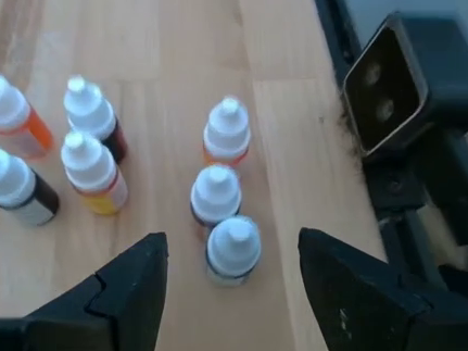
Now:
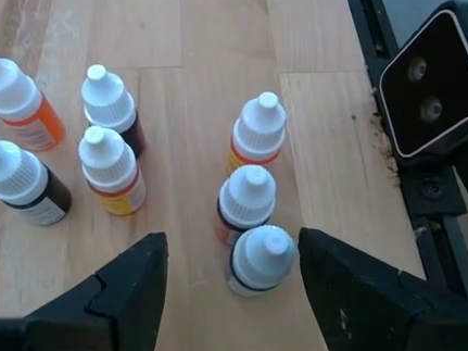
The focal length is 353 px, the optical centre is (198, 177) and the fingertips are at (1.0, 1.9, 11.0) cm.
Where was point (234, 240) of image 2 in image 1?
[208, 234]
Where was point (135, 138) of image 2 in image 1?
[117, 144]
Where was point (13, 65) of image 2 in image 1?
[2, 80]
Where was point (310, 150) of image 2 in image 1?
[281, 151]
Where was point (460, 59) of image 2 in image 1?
[403, 65]
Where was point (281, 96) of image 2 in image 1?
[254, 102]
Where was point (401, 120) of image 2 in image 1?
[361, 120]
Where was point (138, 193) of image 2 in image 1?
[119, 194]
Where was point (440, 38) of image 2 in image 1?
[387, 48]
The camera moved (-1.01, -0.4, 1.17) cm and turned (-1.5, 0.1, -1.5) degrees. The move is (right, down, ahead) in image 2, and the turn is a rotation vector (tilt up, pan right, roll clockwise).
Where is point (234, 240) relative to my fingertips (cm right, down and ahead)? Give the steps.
In image 1: (208, 234)
Lens distortion: small
With the camera's turn undone = (208, 234) rotated by (1.5, -0.1, 1.5) degrees = (206, 225)
Disparity in x = 206 - 234 = -28 px
Pixels from centre = 206 - 198 = 8 px
Depth = (focal length · move right - pixels from centre · move ahead) / disparity = (353 · (-1.01) - 8 · 1.17) / (-28) = (-356.53 - 9.36) / (-28) = -365.89 / (-28) = 13.1 cm
Right of the camera = (x - centre x) · depth / focal length = (234 - 198) · 13.1 / 353 = 1.3 cm
Down from the camera = (y - centre y) · depth / focal length = (240 - 177) · 13.1 / 353 = 2.3 cm
From the fingertips = (right, down, depth) - fingertips = (1.3, 2.3, 13.1) - (1.0, 1.9, 11.0) = (0.3, 0.4, 2.1) cm
Would closing now pinch that exact spot? no
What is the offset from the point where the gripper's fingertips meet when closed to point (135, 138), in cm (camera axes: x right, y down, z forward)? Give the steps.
In image 1: (117, 144)
Lens distortion: small
With the camera's turn undone = (117, 144) rotated by (1.5, -0.1, 1.5) degrees = (117, 133)
Disparity in x = 117 - 135 = -18 px
Pixels from centre = 117 - 198 = -81 px
Depth = (focal length · move right - pixels from centre · move ahead) / disparity = (353 · (-1.01) - (-81) · 1.17) / (-18) = (-356.53 - (-94.77)) / (-18) = -261.76 / (-18) = 14.5 cm
Right of the camera = (x - centre x) · depth / focal length = (135 - 198) · 14.5 / 353 = -2.6 cm
Down from the camera = (y - centre y) · depth / focal length = (138 - 177) · 14.5 / 353 = -1.6 cm
From the fingertips = (right, down, depth) - fingertips = (-2.6, -1.6, 14.5) - (1.0, 1.9, 11.0) = (-3.6, -3.5, 3.5) cm
Would closing now pinch that exact spot? no
